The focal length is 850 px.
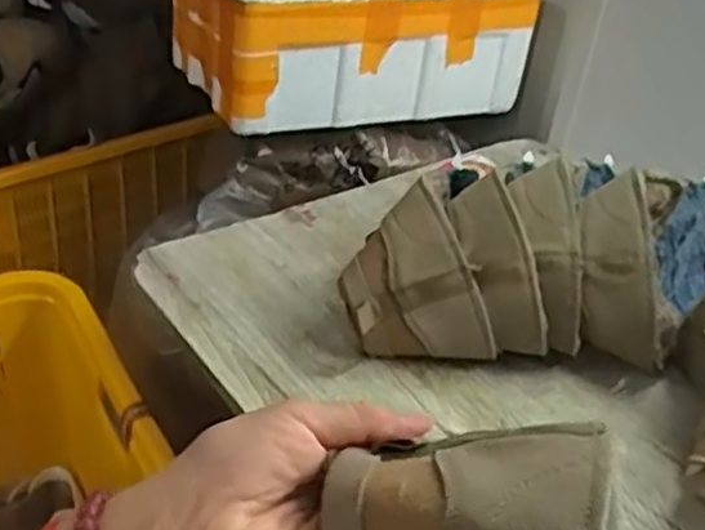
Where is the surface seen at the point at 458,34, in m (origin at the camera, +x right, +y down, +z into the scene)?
(0.134, -0.293, 1.086)

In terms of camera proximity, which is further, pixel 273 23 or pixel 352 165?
pixel 352 165

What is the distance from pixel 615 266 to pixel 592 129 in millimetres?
497

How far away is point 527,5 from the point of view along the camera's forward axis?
1.097 metres

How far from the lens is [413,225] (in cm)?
72.3

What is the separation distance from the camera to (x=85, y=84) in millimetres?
1388

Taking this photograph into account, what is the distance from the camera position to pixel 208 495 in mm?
312

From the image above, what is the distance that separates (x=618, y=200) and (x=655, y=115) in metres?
0.486

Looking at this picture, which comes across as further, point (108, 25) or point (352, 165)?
point (108, 25)

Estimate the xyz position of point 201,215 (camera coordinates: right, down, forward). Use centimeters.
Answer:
(-18.9, -6.1, 105.0)

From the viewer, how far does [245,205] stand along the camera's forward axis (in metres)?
1.079

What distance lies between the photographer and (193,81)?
110.7 centimetres

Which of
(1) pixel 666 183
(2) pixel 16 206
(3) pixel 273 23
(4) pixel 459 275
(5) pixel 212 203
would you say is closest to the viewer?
(4) pixel 459 275

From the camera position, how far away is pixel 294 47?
3.162ft

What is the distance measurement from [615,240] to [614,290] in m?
0.043

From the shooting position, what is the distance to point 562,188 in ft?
2.432

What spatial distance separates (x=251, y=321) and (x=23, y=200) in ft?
2.459

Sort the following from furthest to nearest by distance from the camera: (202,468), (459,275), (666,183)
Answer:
(666,183) > (459,275) > (202,468)

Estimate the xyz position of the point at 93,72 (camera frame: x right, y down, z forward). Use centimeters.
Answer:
(-42.8, -31.7, 137.6)

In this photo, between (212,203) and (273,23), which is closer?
(273,23)

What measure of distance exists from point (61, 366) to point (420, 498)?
0.901 meters

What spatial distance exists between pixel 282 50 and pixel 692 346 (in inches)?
20.79

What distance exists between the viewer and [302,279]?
2.788ft
